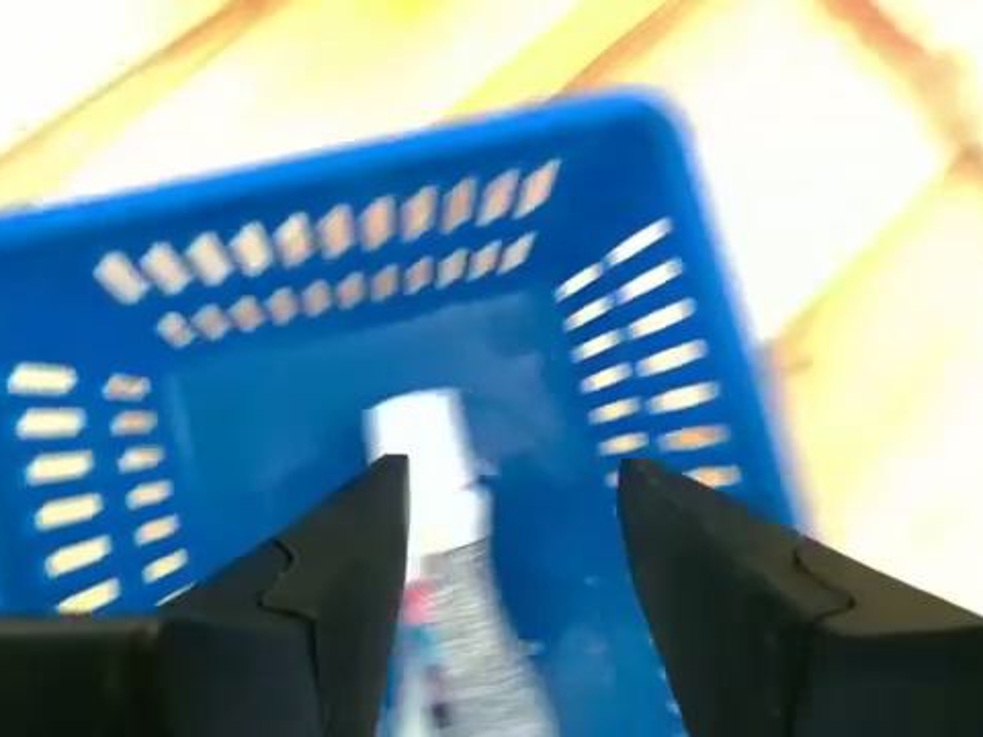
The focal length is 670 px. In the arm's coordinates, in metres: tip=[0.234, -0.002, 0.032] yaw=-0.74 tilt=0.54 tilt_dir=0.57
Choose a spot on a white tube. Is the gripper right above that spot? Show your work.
White tube: at (426, 482)
Spot straight below the gripper: (477, 489)
Offset right in the picture ≈ -0.013 m
Offset up in the picture ≈ 0.002 m
Picture right, in the arm's axes = (cos(yaw), sin(yaw)) = (cos(-0.74), sin(-0.74)) = (0.738, -0.674)
Picture up, in the arm's axes = (-sin(yaw), cos(yaw)) = (0.674, 0.738)
Move = offset right * picture right + offset up * picture up = -0.013 * (0.738, -0.674) + 0.002 * (0.674, 0.738) = (-0.008, 0.010) m
Goal = tip + move = (0.234, -0.002) + (-0.008, 0.010) = (0.226, 0.008) m
Distance to move = sqrt((-0.008)^2 + 0.010^2) = 0.013 m
Lined up (within 0.02 m)? 0.013 < 0.02, so yes
